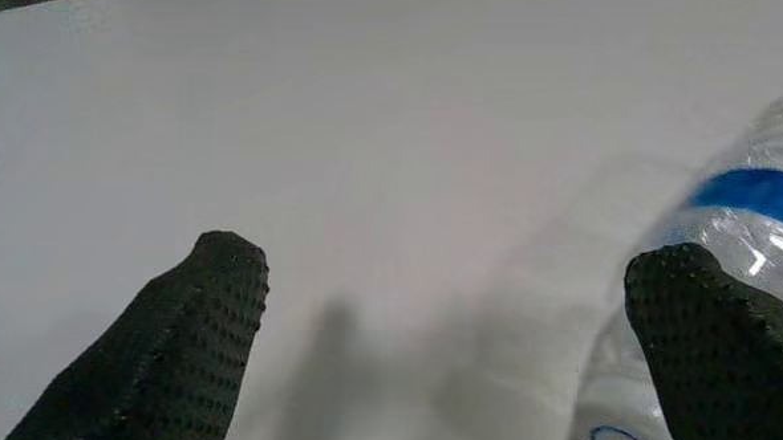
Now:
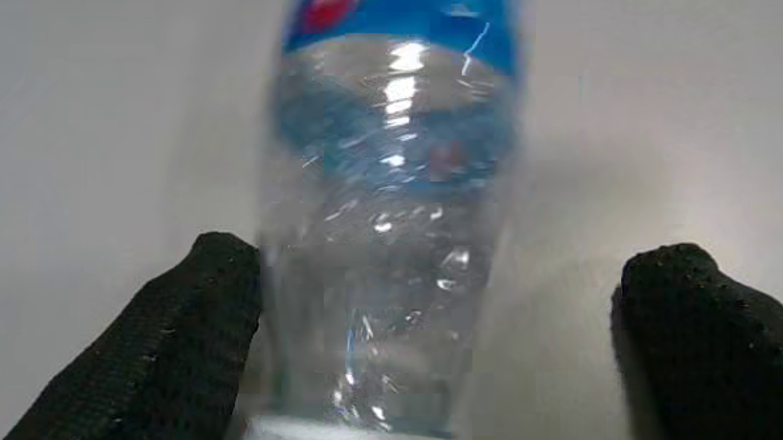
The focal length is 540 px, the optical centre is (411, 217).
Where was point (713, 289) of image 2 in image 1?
on the gripper
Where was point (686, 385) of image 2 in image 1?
on the gripper
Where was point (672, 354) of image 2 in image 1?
on the gripper
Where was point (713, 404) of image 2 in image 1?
on the gripper
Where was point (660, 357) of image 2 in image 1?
on the gripper
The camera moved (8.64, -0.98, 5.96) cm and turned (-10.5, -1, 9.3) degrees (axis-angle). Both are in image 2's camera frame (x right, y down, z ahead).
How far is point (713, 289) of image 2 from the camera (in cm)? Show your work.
In image 1: it moves with the camera, so can't triangulate
Depth ≈ 7.5 cm
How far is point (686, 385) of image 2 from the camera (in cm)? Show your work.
In image 1: it moves with the camera, so can't triangulate
Depth ≈ 7.9 cm
